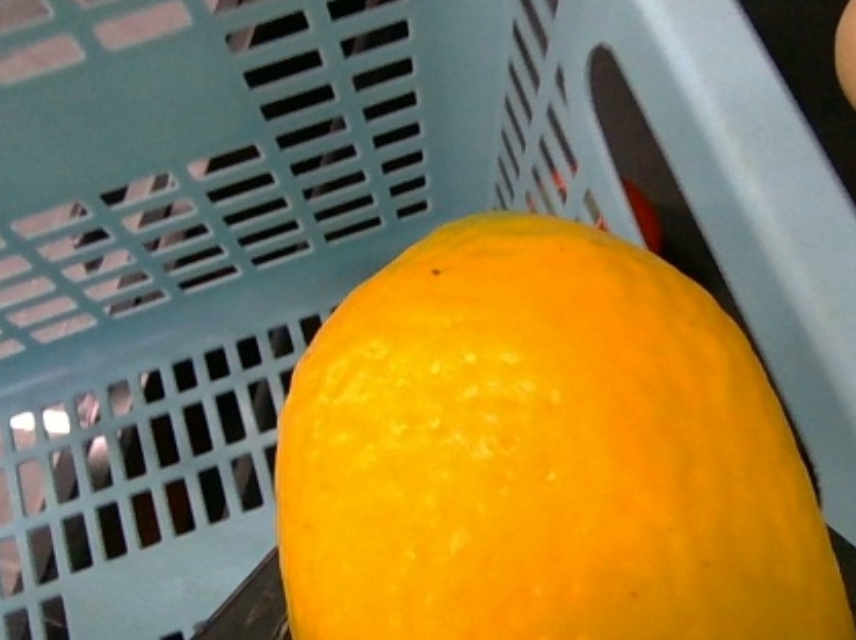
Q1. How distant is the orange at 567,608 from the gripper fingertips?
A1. 40 mm

